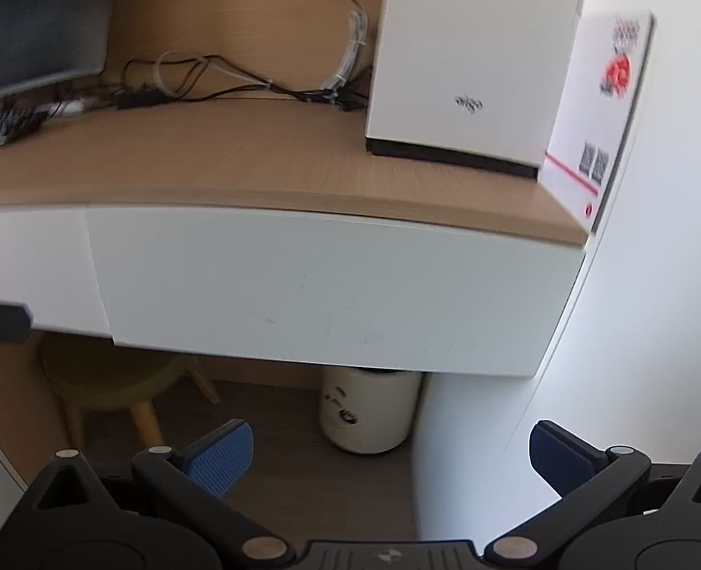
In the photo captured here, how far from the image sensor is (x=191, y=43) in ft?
2.380

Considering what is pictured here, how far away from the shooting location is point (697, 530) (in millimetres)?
42

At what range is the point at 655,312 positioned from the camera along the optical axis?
0.798 ft

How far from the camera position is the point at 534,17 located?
13.42 inches

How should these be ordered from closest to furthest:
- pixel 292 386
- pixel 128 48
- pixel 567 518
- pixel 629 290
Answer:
pixel 567 518 → pixel 629 290 → pixel 128 48 → pixel 292 386

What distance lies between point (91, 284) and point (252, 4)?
24.86 inches

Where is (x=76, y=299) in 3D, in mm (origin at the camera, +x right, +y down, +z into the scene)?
(-299, 9, 392)

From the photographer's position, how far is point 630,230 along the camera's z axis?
0.279 m

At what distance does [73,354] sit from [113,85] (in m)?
0.602

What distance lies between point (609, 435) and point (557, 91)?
347 mm

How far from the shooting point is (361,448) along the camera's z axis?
3.314 feet

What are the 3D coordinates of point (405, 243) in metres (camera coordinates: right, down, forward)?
(0.048, -0.037, 0.369)

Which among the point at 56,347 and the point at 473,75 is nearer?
the point at 473,75

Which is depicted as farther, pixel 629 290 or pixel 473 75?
pixel 473 75

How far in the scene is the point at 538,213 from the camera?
361 millimetres

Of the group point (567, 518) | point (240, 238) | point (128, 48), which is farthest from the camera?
point (128, 48)

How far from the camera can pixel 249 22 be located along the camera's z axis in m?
0.714

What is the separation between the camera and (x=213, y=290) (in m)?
0.416

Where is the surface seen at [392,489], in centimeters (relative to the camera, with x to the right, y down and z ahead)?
(9.7, 51.2, 97.4)

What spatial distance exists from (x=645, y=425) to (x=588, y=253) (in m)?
0.167

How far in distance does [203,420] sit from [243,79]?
87.9 centimetres

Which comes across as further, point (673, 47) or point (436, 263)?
point (436, 263)

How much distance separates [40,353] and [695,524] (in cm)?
115.0
